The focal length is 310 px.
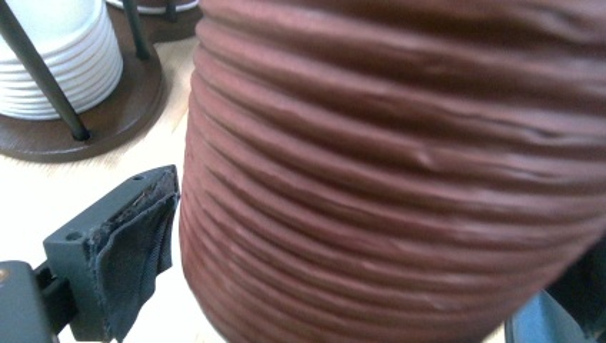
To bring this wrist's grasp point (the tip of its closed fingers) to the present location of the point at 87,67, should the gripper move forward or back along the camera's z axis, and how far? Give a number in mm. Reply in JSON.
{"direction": "forward", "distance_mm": 39}

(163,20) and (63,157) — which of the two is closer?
(63,157)

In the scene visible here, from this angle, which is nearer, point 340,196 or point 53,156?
point 340,196

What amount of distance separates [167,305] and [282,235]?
0.131 m

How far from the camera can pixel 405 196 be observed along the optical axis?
4.8 cm

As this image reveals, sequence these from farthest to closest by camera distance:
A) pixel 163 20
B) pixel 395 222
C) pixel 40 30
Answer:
pixel 163 20
pixel 40 30
pixel 395 222

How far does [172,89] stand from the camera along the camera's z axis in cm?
20.5

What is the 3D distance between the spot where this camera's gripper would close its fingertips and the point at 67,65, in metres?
0.135

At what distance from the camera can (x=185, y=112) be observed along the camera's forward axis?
201 millimetres

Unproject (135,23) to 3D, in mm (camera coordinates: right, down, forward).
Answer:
(-94, -83, 173)

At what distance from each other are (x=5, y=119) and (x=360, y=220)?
0.198 m

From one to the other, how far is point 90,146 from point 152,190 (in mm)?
118

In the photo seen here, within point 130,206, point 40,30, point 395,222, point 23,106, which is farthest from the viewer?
point 23,106

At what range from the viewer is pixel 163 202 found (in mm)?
78

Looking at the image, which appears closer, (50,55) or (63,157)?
(50,55)

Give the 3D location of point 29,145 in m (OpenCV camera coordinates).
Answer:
(-0.140, -0.014, 0.157)

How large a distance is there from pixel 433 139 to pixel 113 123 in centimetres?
18.1

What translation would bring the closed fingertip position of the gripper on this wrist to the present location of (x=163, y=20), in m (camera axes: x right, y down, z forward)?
(-0.105, -0.111, 0.098)

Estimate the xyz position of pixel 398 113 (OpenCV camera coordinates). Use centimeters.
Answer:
(1.4, -0.9, 4.6)

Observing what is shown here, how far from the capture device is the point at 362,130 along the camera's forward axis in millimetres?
47

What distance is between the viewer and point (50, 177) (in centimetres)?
16.4

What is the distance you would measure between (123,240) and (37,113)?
0.453 ft

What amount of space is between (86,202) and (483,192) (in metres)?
0.184

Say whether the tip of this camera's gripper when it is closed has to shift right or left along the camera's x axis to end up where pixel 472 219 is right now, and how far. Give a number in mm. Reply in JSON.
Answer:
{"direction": "right", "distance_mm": 17}

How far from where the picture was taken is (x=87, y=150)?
0.548 feet

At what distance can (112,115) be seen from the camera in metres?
0.175

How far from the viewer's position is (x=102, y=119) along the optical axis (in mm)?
172
